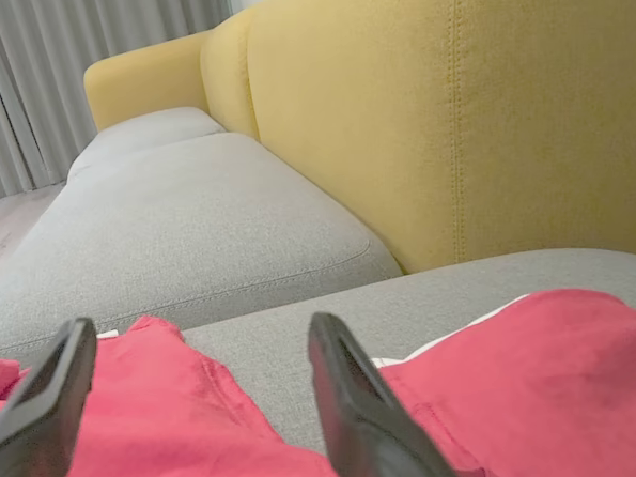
the depth at the point at column 61, row 404? Round it.
Answer:
0.08 metres
depth from camera for the point at column 125, row 41
Round it.
Answer:
3.28 metres
What's the depth to the point at column 122, row 107? Round it.
Answer:
2.62 metres
